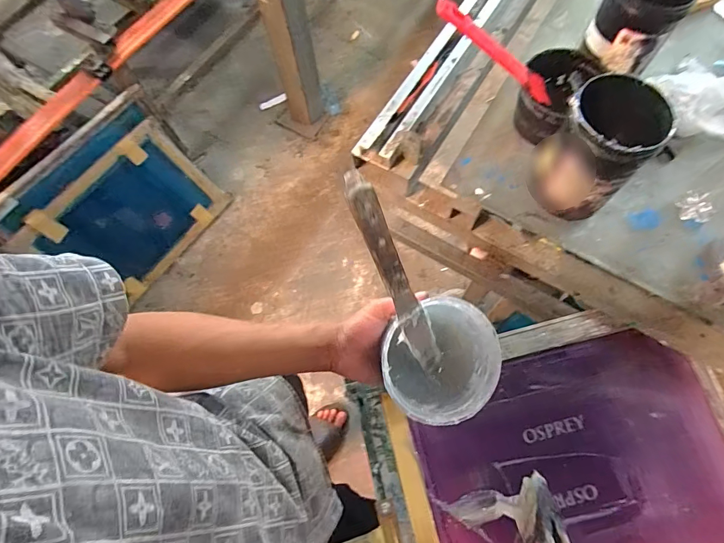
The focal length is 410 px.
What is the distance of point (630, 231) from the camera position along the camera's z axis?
0.55 metres

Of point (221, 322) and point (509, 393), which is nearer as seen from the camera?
point (221, 322)

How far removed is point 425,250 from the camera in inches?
27.46

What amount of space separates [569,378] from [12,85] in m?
1.64

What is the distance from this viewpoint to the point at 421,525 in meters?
0.56

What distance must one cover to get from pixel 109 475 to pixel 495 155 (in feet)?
1.93

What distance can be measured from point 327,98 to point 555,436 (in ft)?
5.00

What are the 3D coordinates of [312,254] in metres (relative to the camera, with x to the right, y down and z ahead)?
(-0.170, -0.059, 1.484)

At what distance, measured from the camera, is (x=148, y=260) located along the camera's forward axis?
55.97 inches

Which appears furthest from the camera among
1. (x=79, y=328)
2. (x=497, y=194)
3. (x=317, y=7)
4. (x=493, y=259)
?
(x=317, y=7)

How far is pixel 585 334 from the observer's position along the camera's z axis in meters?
0.59

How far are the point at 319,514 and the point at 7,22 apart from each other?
6.041 feet

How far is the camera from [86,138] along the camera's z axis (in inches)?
45.98

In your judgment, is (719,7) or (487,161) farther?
(719,7)

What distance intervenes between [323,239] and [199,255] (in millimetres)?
429

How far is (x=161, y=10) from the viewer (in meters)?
1.10

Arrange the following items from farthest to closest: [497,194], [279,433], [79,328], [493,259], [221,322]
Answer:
[493,259] → [497,194] → [279,433] → [221,322] → [79,328]

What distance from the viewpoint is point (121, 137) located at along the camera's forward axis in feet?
4.02

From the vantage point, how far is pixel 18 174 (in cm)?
113.7

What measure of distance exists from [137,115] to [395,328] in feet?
3.82

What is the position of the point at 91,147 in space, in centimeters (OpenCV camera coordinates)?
(-73.7, -34.2, 119.5)

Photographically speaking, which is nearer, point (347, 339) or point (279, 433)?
point (347, 339)

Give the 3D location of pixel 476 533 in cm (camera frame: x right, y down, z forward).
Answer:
(16.1, 36.4, 56.3)
